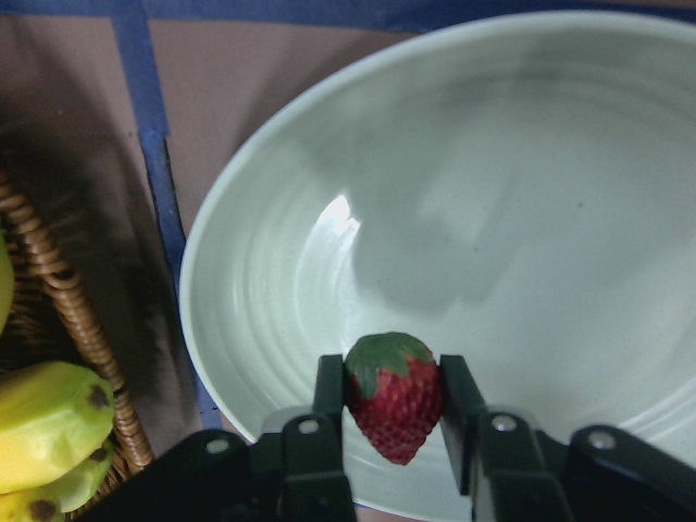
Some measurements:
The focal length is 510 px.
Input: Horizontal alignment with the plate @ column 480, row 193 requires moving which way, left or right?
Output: Relative to the gripper, the plate @ column 480, row 193 is on the right.
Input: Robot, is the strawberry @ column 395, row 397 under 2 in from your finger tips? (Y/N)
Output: Y.
